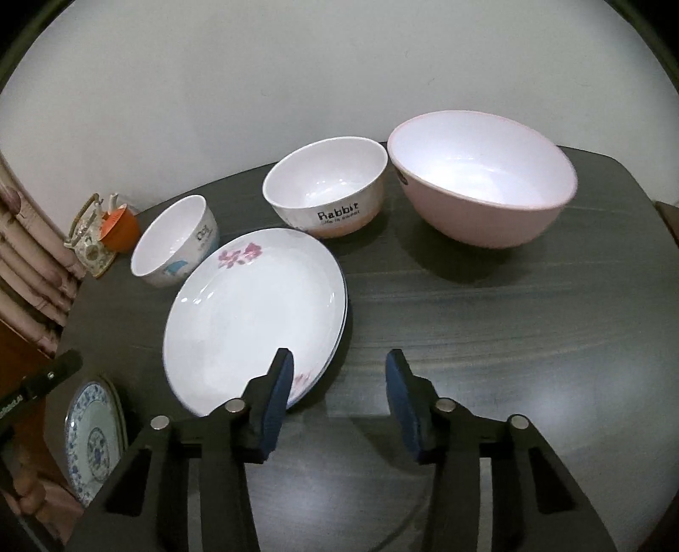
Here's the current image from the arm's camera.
[request] Estimate depth: the pink bowl at pixel 483,178. Roughly is fine. Don't use digits.
[reply] twenty centimetres
[request] Estimate depth: the Rabbit bowl at pixel 326,187. Roughly is fine. Don't use digits.
[reply] twenty-six centimetres
[request] Estimate depth: pixel 139,139. Roughly is fine. Don't use digits.
[reply] thirty centimetres
[request] Estimate depth: pixel 391,458. Roughly is fine. Don't use digits.
[reply] fourteen centimetres
